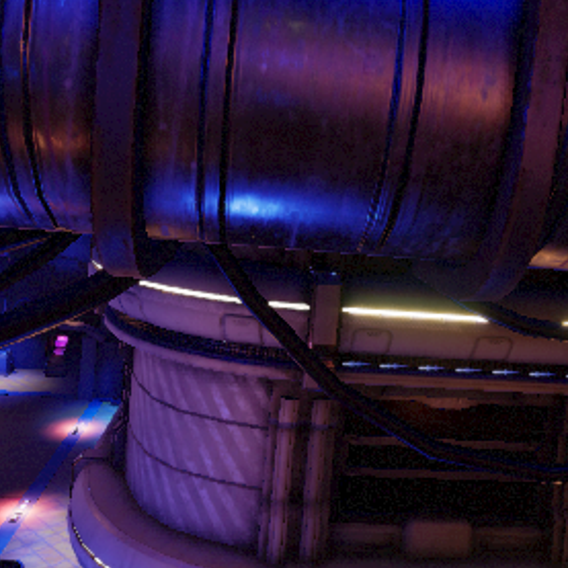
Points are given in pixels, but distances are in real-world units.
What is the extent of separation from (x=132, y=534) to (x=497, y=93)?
36.3 ft

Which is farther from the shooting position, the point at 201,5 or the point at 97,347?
the point at 97,347

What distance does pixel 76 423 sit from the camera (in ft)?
93.0

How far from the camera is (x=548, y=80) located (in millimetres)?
2226

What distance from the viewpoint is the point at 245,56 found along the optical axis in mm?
2333

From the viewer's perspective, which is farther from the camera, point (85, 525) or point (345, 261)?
point (85, 525)

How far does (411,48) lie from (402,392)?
945cm

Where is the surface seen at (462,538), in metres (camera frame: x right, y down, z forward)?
(3.05, 4.16, 11.51)

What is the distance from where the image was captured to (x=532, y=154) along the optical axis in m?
2.30

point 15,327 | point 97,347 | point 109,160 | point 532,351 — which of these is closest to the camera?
point 109,160

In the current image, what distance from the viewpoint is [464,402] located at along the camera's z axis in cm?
1138

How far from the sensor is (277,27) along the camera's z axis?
2.32 m

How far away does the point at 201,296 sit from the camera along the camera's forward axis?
10178mm

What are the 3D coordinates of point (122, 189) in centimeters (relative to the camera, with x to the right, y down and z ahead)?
(-56, -34, 233)

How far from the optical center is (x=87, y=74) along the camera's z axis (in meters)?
2.35

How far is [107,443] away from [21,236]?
11654 mm

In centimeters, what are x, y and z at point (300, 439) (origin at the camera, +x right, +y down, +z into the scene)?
(33, 243, 1116)

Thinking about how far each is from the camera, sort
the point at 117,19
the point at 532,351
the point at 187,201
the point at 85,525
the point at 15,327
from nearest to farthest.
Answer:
1. the point at 117,19
2. the point at 187,201
3. the point at 15,327
4. the point at 532,351
5. the point at 85,525

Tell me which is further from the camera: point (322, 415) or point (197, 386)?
point (197, 386)

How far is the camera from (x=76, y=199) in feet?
8.90

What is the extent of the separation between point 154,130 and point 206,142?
0.63ft

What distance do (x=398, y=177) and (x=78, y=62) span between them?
4.15ft

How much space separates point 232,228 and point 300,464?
8.91 meters
